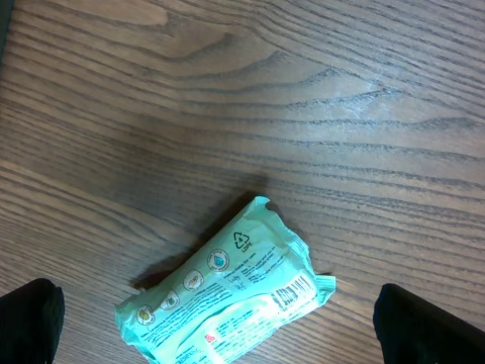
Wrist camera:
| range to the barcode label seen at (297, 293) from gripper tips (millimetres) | 118 |
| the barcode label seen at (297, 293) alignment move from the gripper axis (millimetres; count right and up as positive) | (50, -74) |
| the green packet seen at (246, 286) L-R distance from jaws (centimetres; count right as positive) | 1.9 |
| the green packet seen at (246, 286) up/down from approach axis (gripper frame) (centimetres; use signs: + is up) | -6.8 |
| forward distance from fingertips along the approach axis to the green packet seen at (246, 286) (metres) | 0.076 |
